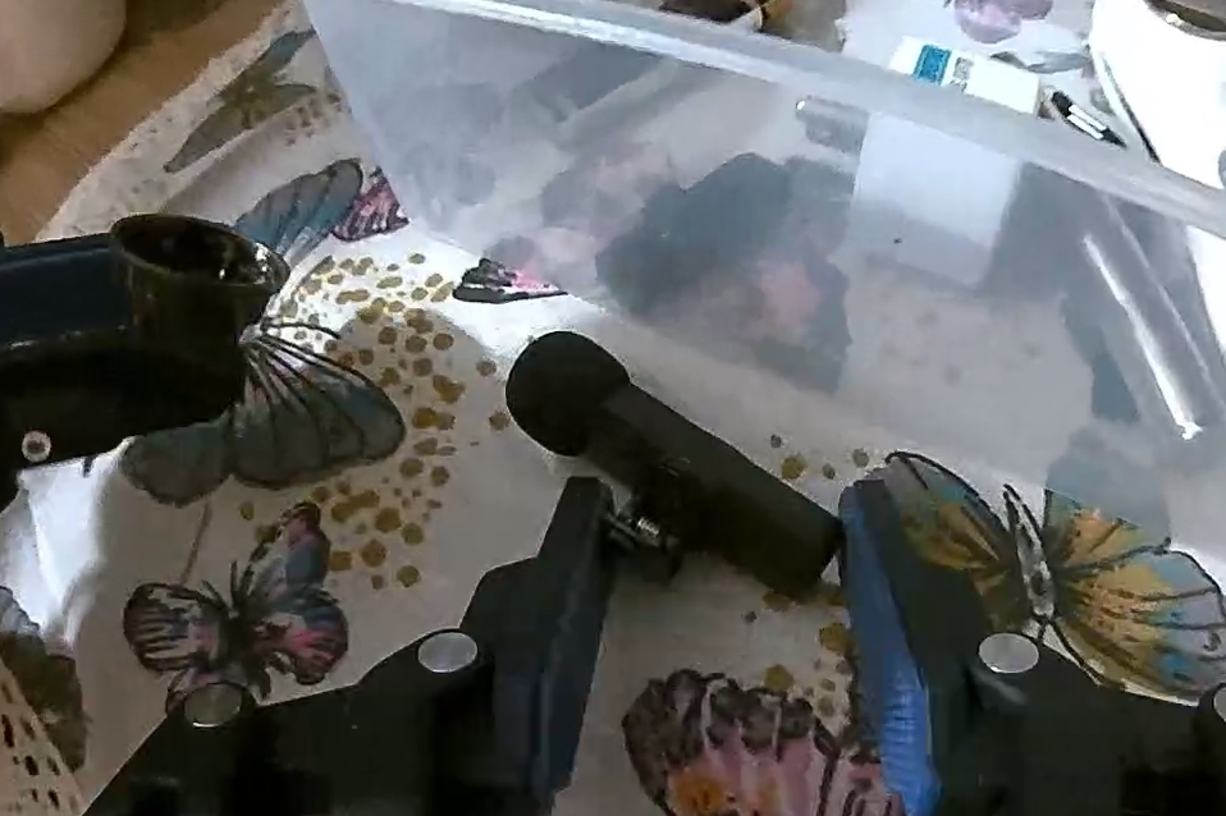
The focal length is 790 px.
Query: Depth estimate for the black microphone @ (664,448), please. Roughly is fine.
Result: 12 cm or so.
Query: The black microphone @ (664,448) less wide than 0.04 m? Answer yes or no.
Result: Yes
